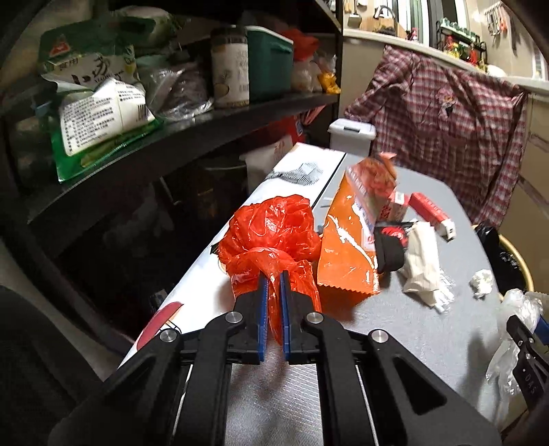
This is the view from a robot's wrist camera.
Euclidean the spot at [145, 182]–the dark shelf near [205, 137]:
97 mm
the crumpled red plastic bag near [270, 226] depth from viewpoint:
157 mm
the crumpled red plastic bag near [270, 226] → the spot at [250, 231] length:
15 mm
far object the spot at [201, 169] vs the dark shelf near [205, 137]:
The spot at [201, 169]
